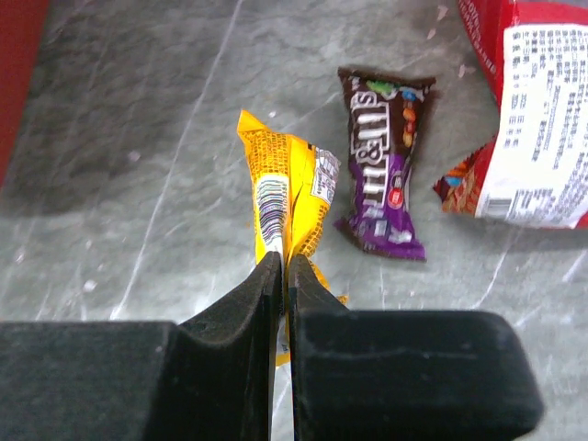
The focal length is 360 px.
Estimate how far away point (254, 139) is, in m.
0.176
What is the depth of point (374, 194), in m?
0.210
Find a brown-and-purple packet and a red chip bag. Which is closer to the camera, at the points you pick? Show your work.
Brown-and-purple packet: pixel (387, 105), depth ≈ 21.7 cm
Red chip bag: pixel (525, 179), depth ≈ 16.0 cm
Comparison: 16.0 < 21.7
Closer: red chip bag
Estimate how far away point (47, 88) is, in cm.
24.6
